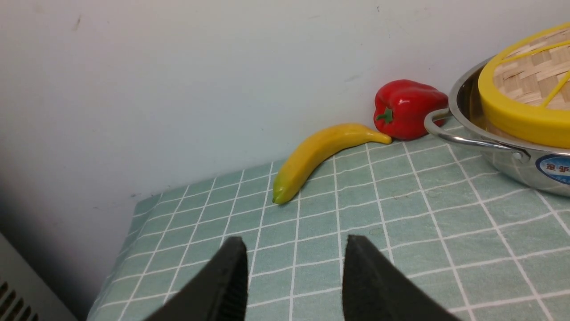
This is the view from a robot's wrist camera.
[INFO] point [450, 263] distance from lens (m): 0.34
[INFO] sensor-to-point [110, 151] distance (m): 0.59
[INFO] range to point [473, 39] (m): 0.50
[INFO] lens-to-point [107, 76] distance (m): 0.53
[INFO] camera proximity point [66, 217] vs point [153, 290]: point [153, 290]
[INFO] measured depth of point [103, 232] (m): 0.67
